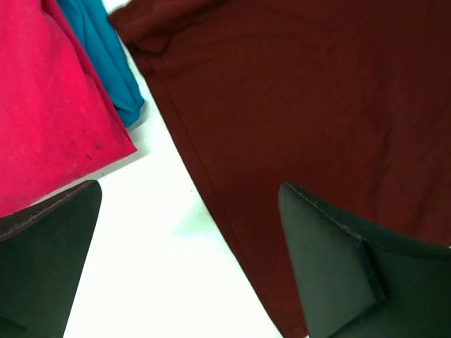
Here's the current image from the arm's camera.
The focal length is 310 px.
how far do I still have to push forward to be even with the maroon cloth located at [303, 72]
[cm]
Around 20.0 centimeters forward.
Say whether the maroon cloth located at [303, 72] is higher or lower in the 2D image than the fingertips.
The maroon cloth located at [303, 72] is higher in the 2D image.
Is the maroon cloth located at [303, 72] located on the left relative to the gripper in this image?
No
